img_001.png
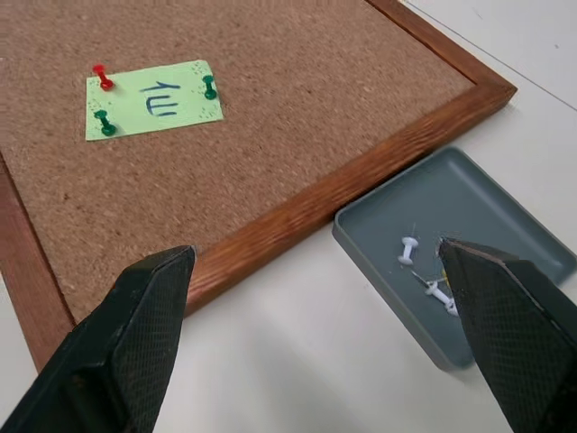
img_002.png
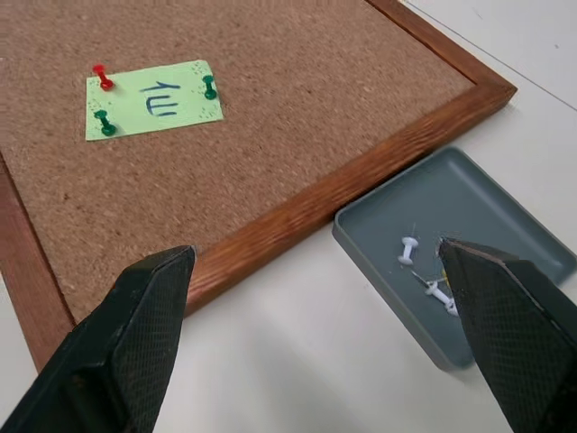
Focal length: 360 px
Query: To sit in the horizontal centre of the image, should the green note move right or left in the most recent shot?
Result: right
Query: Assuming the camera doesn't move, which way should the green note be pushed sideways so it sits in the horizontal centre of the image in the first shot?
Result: right
